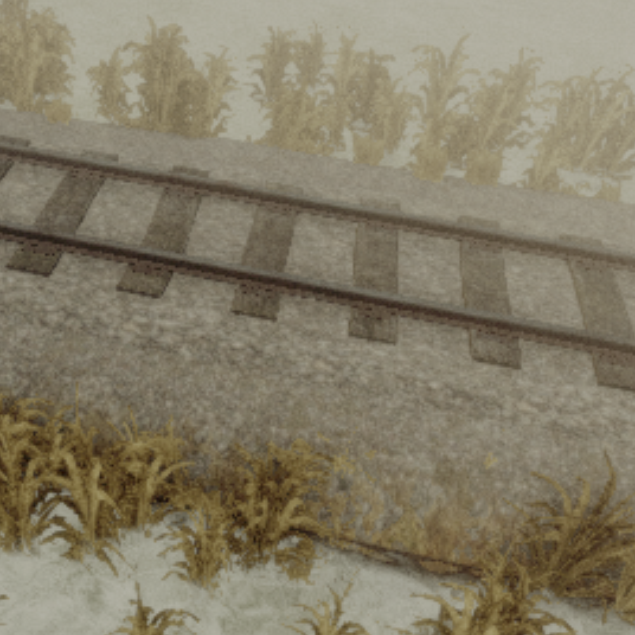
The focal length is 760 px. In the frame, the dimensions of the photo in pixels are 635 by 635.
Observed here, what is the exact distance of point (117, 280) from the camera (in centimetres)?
787

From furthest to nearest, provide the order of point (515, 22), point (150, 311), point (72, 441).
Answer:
point (515, 22)
point (150, 311)
point (72, 441)

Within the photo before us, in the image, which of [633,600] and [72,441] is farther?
[633,600]

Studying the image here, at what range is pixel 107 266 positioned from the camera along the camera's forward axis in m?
8.00

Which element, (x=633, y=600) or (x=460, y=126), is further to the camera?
(x=460, y=126)

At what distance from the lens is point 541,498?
7.09 meters

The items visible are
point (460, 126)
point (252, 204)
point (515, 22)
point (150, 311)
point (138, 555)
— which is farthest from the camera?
point (515, 22)

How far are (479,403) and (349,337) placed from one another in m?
1.37

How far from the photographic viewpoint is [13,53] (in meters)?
10.7

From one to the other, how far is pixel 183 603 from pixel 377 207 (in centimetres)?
517

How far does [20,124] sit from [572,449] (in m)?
8.01

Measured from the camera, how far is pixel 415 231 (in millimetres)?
9295

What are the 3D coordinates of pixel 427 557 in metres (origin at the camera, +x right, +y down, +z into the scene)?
(0.90, 2.05, 7.01)

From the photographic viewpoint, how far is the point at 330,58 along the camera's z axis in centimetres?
1546

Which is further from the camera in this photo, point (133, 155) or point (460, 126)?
point (460, 126)

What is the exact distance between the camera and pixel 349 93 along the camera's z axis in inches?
510

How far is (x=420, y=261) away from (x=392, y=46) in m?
8.95

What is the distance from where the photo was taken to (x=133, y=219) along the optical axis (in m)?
8.69

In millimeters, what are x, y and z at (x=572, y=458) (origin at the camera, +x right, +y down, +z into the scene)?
(2241, 1237, 7448)

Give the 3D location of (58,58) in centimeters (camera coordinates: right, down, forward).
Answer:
(-394, -395, 1077)

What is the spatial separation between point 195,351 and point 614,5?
16.8 metres

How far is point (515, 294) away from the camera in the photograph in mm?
8826

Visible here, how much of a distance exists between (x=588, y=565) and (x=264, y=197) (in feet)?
16.8
